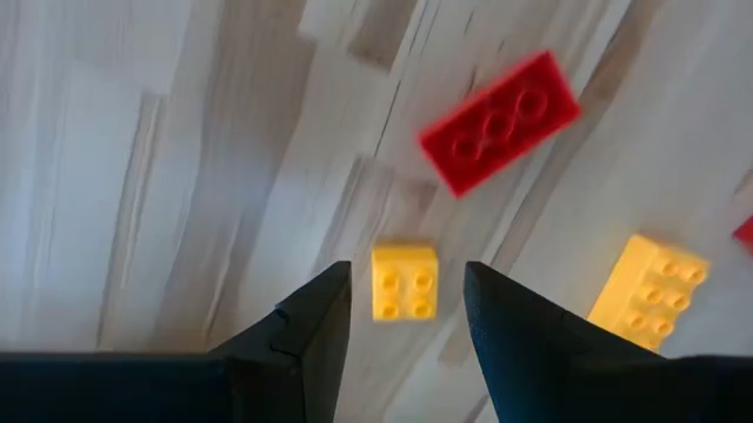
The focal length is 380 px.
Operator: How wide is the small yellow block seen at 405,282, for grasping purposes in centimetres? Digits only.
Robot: 3.3
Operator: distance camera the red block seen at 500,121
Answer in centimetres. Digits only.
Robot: 16.4
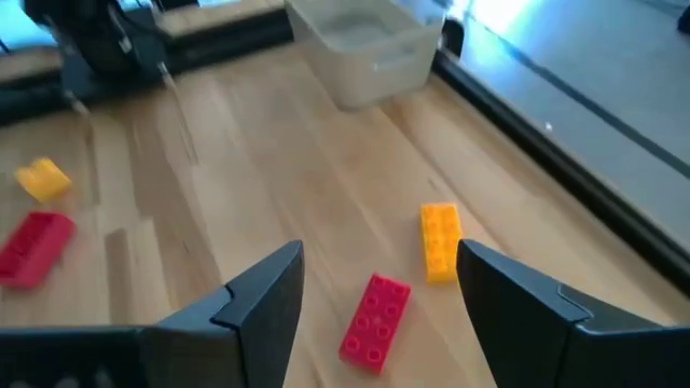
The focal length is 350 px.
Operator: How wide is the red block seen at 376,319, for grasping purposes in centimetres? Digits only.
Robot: 3.1
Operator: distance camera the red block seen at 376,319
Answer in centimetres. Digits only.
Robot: 24.7
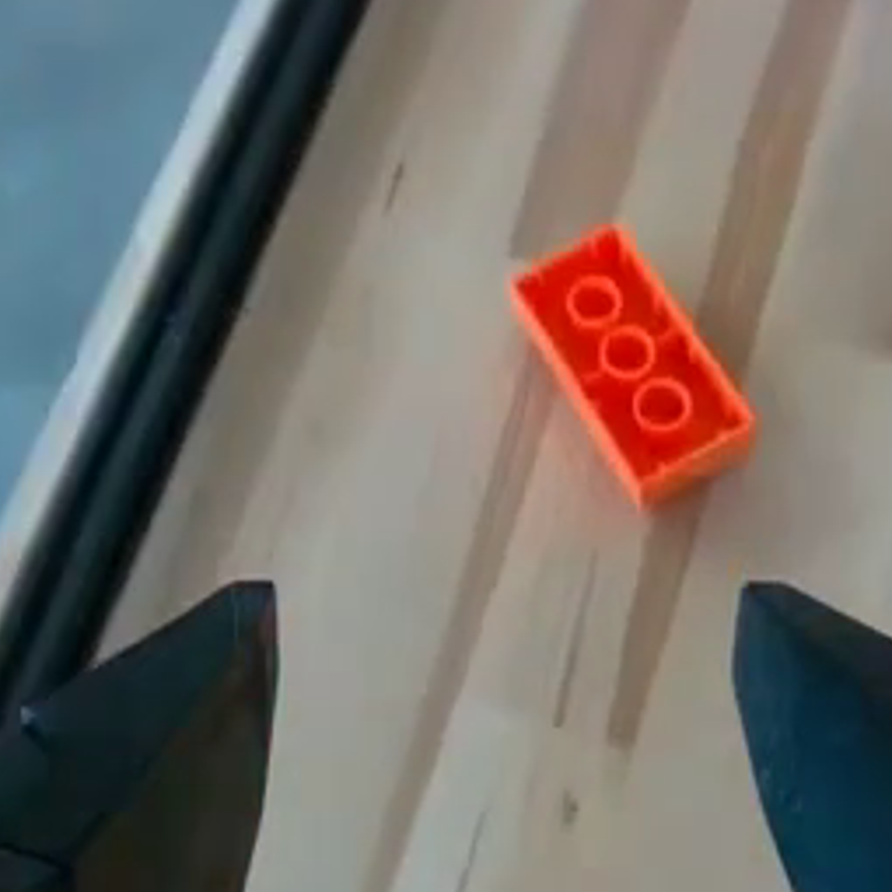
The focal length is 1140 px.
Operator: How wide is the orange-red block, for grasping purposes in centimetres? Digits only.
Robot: 3.5
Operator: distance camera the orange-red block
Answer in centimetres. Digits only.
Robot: 28.2
